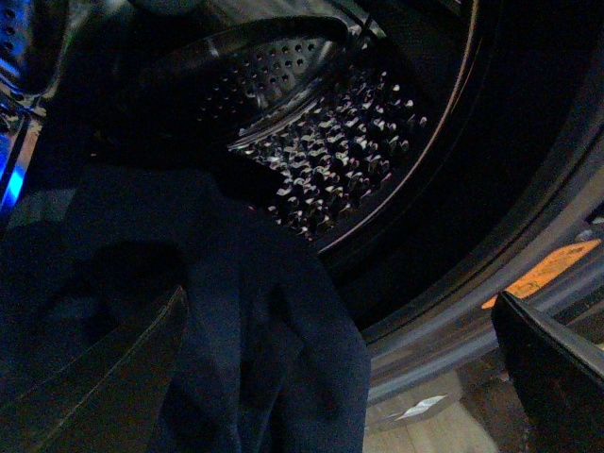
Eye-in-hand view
If the orange sticker @ column 543, row 274 had been mistakenly moved to exactly where the shiny perforated steel drum @ column 321, row 160 is, which way would it need to go back in the image, left or right?
1. left 2. right
2. right
Should the camera pan right to bring the orange sticker @ column 543, row 274 to the centre of the shot?
1. yes 2. no
1. yes
